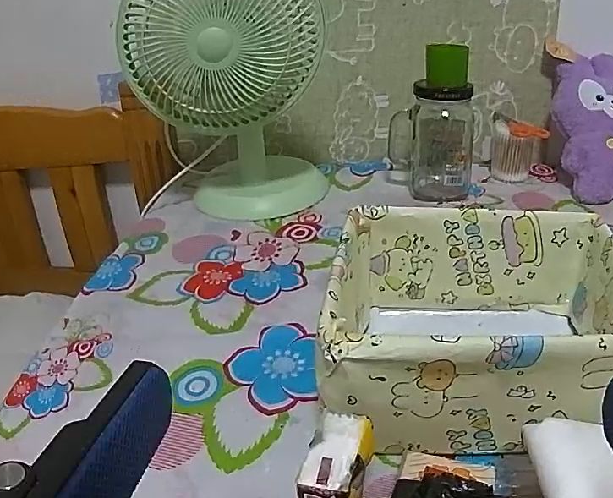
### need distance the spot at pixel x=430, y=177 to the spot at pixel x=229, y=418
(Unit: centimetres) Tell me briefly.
From the spot at pixel x=430, y=177 to the spot at pixel x=229, y=418 it is 38.5 cm.

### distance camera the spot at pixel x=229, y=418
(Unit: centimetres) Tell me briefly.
The spot at pixel x=229, y=418 sits 34.3 cm from the camera.

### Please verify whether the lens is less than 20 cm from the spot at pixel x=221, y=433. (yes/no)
No

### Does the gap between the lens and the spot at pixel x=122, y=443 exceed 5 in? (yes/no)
No

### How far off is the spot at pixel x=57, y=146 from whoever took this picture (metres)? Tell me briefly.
The spot at pixel x=57, y=146 appears at a camera distance of 0.752 m.

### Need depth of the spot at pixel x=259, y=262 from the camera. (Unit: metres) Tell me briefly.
The spot at pixel x=259, y=262 sits 0.523 m from the camera.

